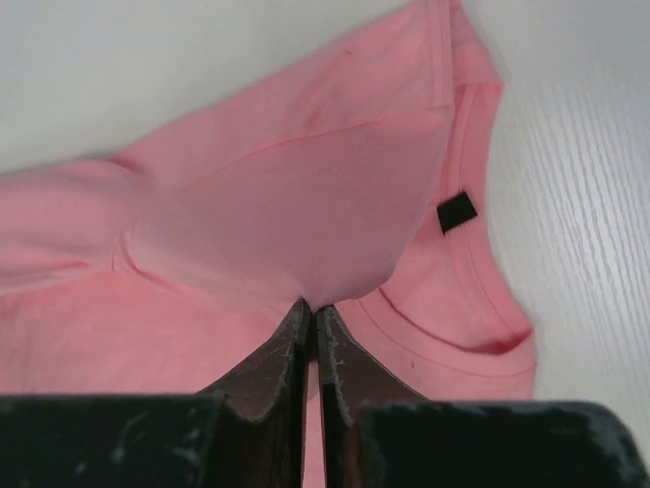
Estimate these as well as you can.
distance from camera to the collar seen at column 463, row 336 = 26.3 cm.
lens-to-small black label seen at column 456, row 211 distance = 25.0 cm.
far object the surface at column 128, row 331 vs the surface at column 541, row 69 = The surface at column 128, row 331.
